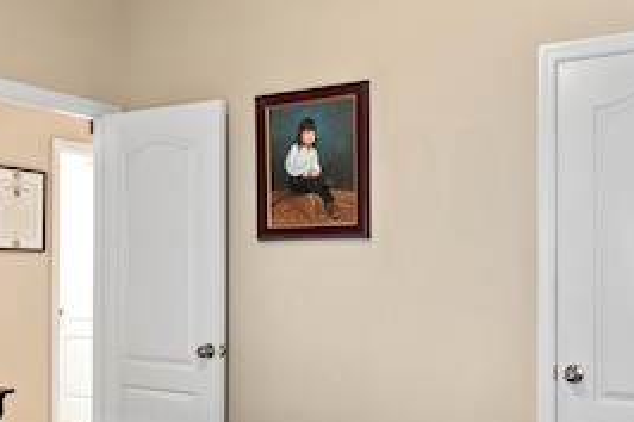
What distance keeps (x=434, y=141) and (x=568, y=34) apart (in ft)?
2.21

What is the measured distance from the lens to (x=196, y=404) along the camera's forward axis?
3.64 m

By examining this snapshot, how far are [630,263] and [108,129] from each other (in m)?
2.76

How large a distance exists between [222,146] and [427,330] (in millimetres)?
1363

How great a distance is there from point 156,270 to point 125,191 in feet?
1.51

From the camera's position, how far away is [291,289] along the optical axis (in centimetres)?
347

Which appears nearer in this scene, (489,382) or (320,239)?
(489,382)

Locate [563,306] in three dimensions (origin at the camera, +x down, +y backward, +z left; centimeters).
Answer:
(36, -268, -94)

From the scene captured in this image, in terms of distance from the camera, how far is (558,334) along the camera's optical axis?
2684mm

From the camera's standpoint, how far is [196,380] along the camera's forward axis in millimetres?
3643

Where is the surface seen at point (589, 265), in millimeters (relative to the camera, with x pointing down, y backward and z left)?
(207, -2630, -1026)

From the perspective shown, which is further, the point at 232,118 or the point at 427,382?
the point at 232,118

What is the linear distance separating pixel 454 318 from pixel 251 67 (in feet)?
5.24

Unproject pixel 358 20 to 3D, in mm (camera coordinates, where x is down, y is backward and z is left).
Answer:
(-840, -3324, -202)

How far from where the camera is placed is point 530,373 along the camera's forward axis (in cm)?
276

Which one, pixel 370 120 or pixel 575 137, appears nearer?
pixel 575 137

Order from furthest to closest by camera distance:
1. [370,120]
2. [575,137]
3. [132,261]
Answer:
[132,261] > [370,120] > [575,137]

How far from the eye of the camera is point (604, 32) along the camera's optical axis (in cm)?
268

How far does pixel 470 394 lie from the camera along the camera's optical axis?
2918 mm

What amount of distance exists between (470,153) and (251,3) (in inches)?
55.8

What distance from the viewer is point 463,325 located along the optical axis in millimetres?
2956

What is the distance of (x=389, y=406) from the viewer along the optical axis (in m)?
3.13

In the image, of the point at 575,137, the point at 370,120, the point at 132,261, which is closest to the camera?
the point at 575,137
